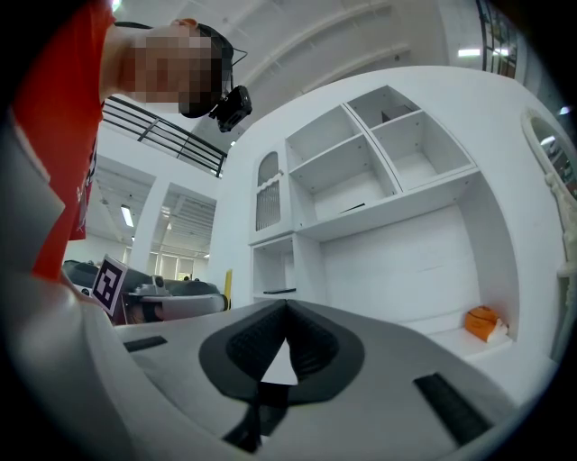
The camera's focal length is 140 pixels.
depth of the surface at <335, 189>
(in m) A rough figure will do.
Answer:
0.71 metres.
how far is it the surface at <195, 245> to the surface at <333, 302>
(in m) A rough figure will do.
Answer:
4.76 metres.
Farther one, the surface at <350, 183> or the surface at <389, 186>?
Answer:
The surface at <350, 183>.
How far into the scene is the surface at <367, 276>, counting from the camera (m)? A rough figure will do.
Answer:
0.51 metres.
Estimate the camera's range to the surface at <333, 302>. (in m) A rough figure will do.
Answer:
0.57 metres.
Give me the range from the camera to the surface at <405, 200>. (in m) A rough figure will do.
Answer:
0.33 metres.
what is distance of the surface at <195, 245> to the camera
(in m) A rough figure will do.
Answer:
3.97 metres.
